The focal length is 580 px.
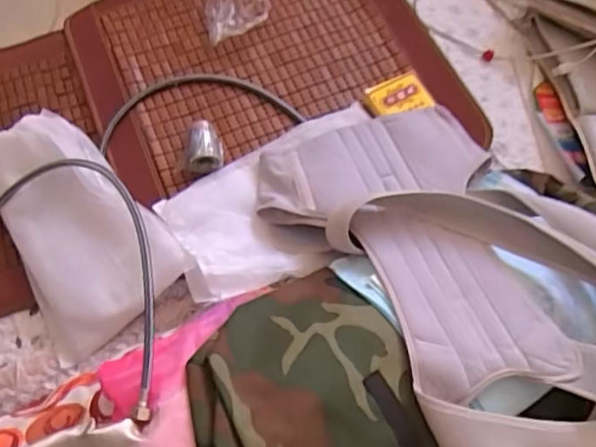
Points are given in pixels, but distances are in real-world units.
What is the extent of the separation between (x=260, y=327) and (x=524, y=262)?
341mm

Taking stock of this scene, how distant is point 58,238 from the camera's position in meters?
0.819

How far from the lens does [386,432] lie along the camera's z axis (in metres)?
0.617

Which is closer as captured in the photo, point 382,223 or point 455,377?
point 455,377

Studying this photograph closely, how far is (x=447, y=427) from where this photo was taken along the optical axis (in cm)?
63.1

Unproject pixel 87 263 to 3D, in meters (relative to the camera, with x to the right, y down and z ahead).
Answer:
(-0.298, 0.055, 0.815)

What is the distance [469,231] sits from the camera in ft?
2.510

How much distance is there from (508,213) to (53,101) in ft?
2.368

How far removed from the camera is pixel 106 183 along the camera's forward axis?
0.808m

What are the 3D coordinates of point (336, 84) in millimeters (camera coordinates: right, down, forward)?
(63, -234, 957)

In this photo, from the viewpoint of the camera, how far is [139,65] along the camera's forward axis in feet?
3.122

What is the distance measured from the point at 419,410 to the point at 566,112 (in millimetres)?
574

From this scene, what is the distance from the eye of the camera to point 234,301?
738 millimetres

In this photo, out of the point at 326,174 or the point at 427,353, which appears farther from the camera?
the point at 326,174

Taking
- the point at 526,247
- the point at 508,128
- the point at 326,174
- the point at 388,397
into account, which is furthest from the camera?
the point at 508,128

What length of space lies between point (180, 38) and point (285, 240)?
41.0 cm

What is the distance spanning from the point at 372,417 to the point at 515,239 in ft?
0.957

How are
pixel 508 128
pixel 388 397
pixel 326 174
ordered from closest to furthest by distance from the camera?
1. pixel 388 397
2. pixel 326 174
3. pixel 508 128

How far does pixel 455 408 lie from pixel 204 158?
18.63 inches

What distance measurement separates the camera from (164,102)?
3.046 ft

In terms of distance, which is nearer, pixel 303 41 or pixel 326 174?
pixel 326 174

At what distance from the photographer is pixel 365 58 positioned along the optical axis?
0.988 meters

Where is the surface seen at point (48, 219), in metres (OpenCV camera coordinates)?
(-0.359, -0.007, 0.820)
